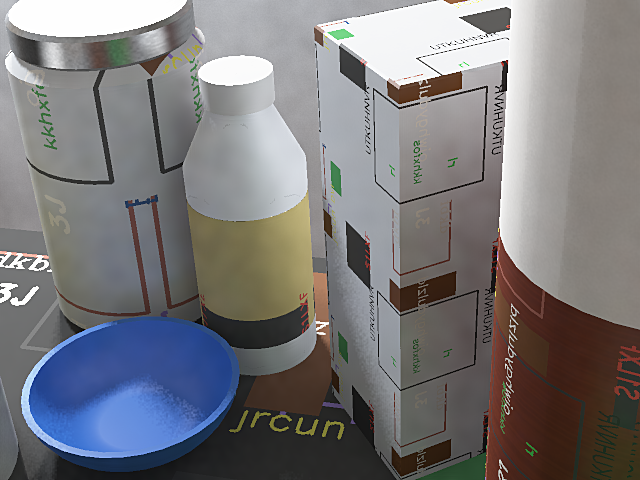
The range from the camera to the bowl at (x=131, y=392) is 45.0 centimetres.
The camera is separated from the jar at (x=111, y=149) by 43.0 centimetres.
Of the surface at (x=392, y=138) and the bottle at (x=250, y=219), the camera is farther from the bottle at (x=250, y=219).
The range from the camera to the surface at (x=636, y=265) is 22.1 centimetres.
